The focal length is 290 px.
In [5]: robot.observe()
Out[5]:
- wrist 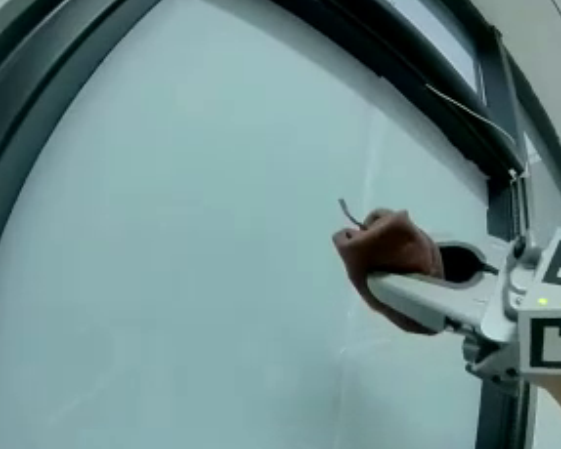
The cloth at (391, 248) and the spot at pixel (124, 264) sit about twenty-five centimetres from each other.
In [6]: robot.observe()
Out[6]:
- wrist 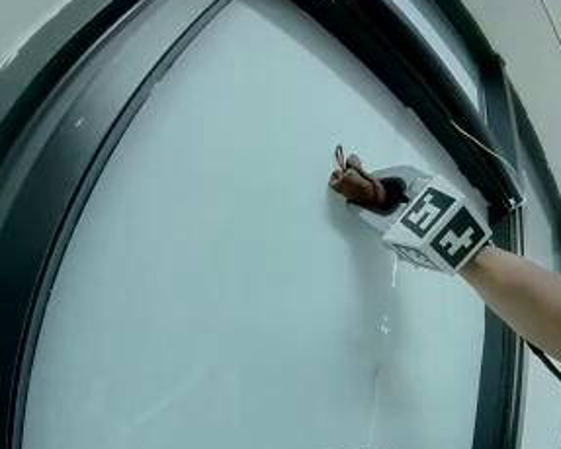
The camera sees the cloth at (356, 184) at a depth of thirty-nine centimetres.
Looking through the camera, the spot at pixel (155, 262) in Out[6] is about twenty-nine centimetres away.
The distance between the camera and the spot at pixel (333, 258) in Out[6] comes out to forty centimetres.
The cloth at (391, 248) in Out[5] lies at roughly twenty-two centimetres from the camera.
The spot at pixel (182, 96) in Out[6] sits thirty-six centimetres from the camera.
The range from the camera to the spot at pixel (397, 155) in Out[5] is fifty-five centimetres.
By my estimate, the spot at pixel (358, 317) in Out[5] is thirty-nine centimetres from the camera.
